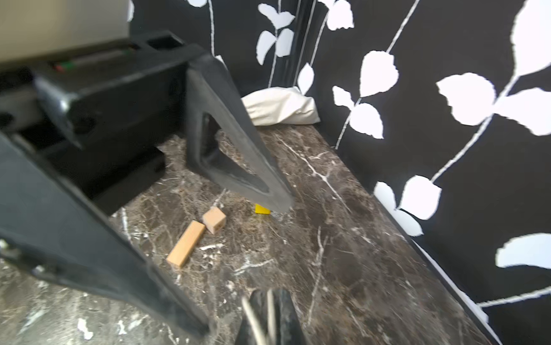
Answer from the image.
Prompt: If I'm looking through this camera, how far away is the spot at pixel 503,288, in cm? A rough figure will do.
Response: 37 cm.

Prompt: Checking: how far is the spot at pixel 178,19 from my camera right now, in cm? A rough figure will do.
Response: 53 cm.

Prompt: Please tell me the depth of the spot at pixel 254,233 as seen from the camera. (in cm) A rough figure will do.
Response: 41 cm.

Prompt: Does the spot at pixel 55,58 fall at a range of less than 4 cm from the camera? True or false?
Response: False.

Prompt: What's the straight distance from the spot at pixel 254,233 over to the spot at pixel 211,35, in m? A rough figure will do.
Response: 0.51 m.

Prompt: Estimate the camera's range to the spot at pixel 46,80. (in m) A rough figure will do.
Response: 0.07 m.

